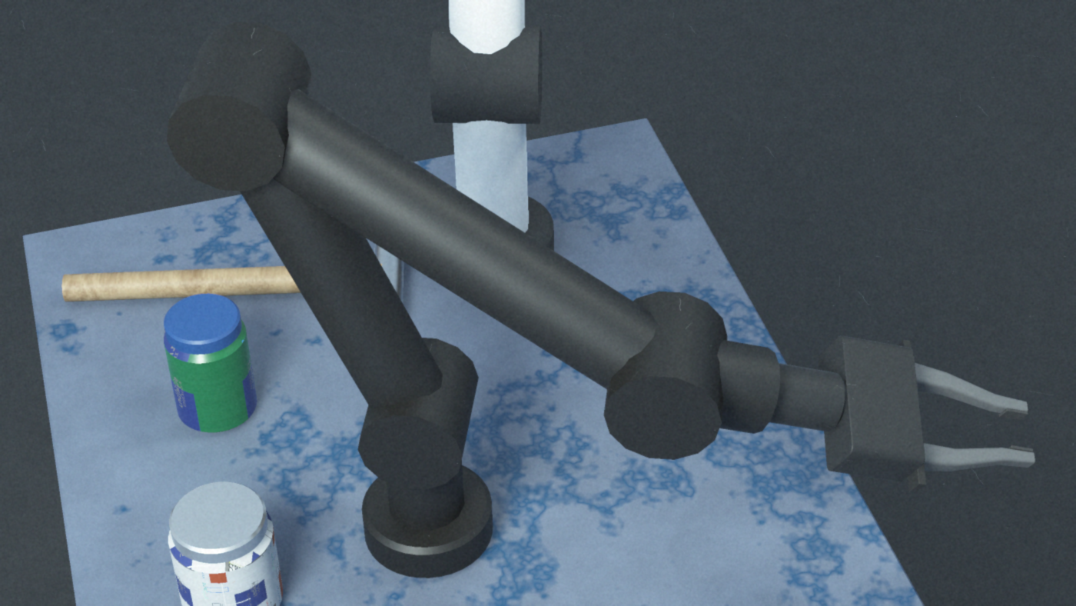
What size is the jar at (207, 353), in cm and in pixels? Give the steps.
True size ≈ 11.6 cm
Opposite edges: (198, 295), (220, 431)
Apparent size = √((220 − 198)² + (431 − 295)²) = 138 px
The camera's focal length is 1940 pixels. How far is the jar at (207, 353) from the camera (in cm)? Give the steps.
Distance from the camera = focal length × true size ÷ apparent size = 1940 × 11.6 ÷ 138 = 163.1 cm
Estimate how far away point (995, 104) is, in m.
3.150
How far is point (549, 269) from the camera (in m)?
1.277
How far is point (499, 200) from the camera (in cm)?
171.6
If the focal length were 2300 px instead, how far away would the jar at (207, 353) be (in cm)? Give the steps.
Distance from the camera = focal length × true size ÷ apparent size = 2300 × 11.6 ÷ 138 = 193.3 cm
